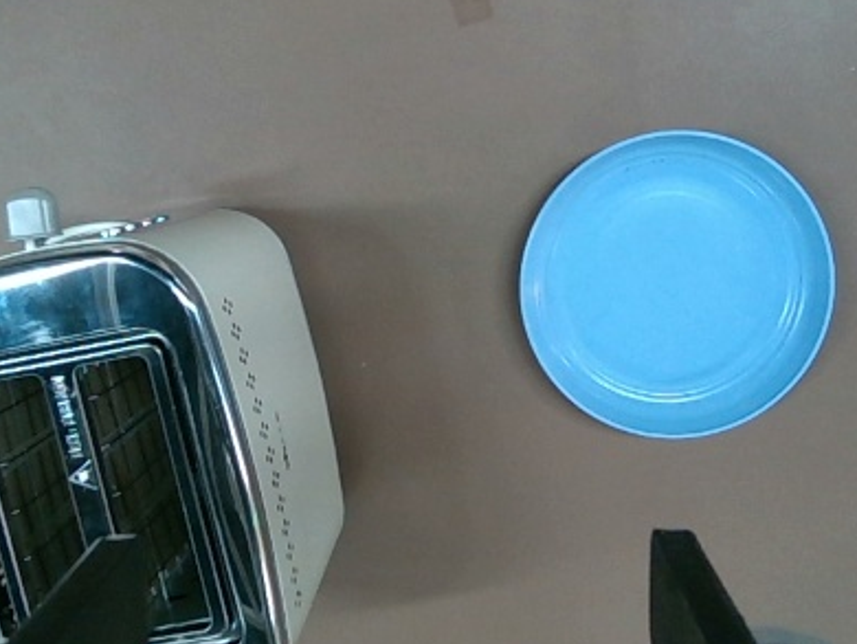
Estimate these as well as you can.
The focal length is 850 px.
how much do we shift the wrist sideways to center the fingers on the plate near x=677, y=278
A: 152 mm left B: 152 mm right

B: 152 mm right

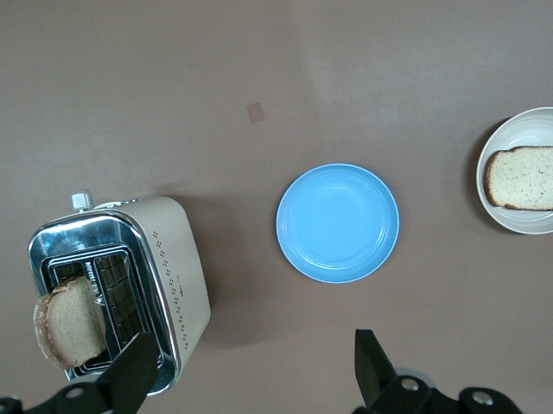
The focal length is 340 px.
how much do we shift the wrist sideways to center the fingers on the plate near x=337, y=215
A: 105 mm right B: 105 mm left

A: 105 mm right

